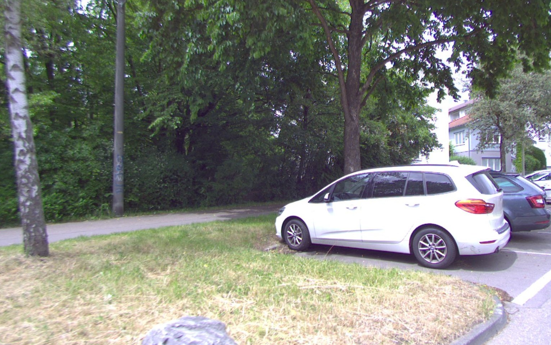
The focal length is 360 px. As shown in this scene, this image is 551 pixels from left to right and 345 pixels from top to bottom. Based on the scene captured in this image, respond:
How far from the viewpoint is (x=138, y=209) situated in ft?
42.7

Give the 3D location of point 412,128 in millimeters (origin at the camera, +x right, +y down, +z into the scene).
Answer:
(8560, -2643, 21683)

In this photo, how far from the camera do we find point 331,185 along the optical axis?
6.82 metres

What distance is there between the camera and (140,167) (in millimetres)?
13348

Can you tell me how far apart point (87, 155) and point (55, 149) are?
0.92 meters

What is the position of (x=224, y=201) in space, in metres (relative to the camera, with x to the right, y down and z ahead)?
(-2.22, 1.21, 15.83)

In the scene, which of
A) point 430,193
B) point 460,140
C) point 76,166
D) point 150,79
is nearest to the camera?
point 430,193

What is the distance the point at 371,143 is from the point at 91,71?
1313 cm

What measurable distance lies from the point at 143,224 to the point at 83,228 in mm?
1403

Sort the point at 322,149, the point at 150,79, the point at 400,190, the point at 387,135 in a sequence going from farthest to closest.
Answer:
the point at 387,135 → the point at 322,149 → the point at 150,79 → the point at 400,190

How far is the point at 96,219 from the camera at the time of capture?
36.2ft

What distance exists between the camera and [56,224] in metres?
10.3

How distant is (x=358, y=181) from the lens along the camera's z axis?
26.3 feet

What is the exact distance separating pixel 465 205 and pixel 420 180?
790 millimetres

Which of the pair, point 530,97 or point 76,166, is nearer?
point 76,166

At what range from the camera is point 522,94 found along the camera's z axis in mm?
18413

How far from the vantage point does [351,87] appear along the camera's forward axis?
37.1 feet

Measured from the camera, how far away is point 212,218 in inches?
397

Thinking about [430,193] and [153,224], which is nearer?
[430,193]

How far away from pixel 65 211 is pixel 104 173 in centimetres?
163

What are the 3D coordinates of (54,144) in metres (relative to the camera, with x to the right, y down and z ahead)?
(-6.87, -0.85, 11.50)

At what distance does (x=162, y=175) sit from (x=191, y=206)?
195cm

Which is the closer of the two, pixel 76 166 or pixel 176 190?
pixel 76 166
